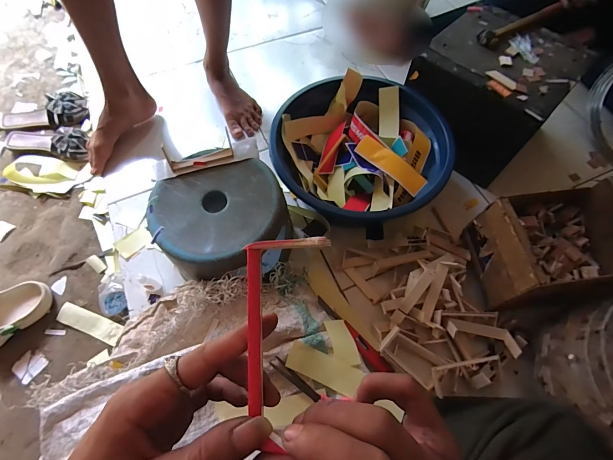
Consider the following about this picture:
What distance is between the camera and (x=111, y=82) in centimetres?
71.1

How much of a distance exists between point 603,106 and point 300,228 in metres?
0.78

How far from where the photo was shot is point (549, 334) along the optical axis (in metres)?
0.52

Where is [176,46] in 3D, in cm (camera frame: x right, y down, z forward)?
(-39.2, -55.3, 96.7)

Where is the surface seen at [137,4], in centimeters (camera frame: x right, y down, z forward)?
(-53.1, -71.1, 100.9)

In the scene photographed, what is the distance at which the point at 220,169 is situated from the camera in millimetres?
579

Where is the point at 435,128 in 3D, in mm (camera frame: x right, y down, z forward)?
(257, -202, 638)

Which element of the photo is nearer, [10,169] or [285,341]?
[285,341]

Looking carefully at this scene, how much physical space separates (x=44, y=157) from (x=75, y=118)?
0.504ft

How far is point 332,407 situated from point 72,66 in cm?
134.2

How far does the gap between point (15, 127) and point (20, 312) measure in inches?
22.57

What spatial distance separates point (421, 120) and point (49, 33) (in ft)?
4.20

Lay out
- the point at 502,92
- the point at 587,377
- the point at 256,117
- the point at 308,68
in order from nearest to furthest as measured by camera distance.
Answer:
1. the point at 587,377
2. the point at 502,92
3. the point at 256,117
4. the point at 308,68

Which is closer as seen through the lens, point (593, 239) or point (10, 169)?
point (593, 239)

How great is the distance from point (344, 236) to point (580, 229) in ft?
1.33

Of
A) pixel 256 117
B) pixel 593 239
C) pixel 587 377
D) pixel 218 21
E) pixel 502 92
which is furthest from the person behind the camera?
pixel 256 117

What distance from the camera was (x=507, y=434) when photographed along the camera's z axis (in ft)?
1.41

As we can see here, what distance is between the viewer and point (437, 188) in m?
0.58

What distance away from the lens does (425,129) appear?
0.66 metres

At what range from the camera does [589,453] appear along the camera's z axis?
1.401 ft

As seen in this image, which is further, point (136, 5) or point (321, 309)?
point (136, 5)

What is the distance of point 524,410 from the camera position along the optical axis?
1.487 ft

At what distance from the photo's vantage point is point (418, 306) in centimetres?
58.6
